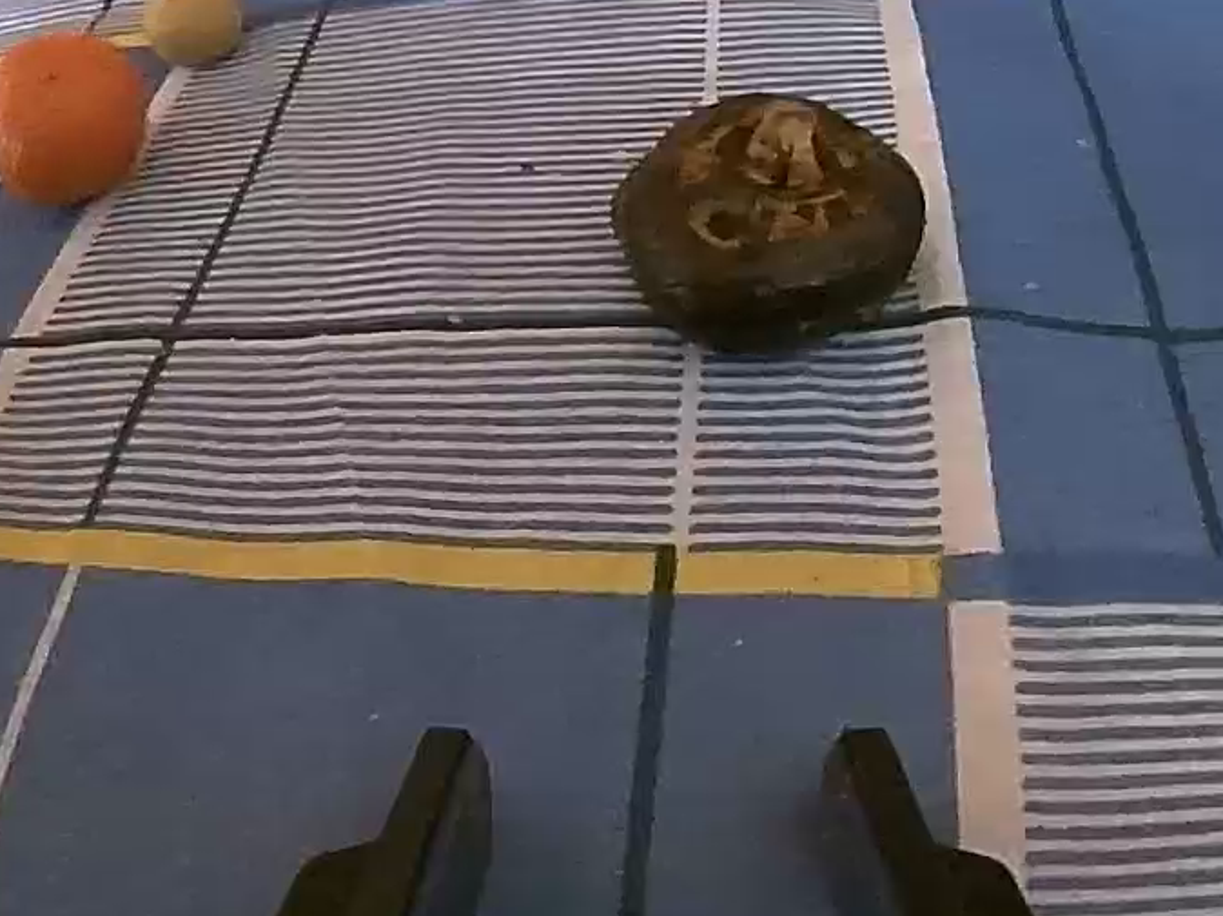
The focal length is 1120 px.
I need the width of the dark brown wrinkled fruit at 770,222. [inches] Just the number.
1.8

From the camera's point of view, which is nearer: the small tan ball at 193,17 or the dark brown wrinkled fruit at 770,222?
dark brown wrinkled fruit

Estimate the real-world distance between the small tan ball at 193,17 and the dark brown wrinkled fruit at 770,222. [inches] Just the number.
6.6

